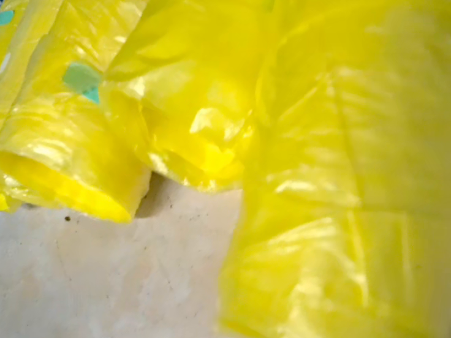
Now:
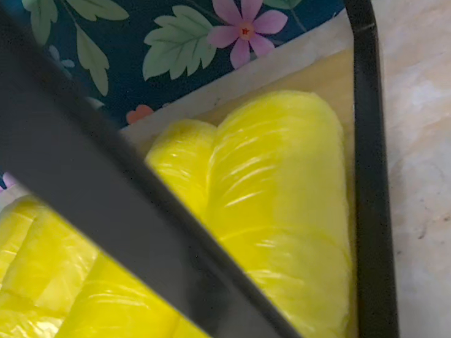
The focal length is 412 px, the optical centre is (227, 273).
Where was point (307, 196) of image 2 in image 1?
out of view
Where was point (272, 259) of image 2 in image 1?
out of view
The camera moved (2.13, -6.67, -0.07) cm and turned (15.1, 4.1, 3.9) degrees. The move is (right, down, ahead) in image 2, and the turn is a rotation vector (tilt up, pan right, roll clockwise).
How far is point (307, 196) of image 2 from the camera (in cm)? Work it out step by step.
Match in image 1: out of view, so can't triangulate
Depth ≈ 14.2 cm
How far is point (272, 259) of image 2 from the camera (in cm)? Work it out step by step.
Match in image 1: out of view, so can't triangulate
Depth ≈ 12.5 cm
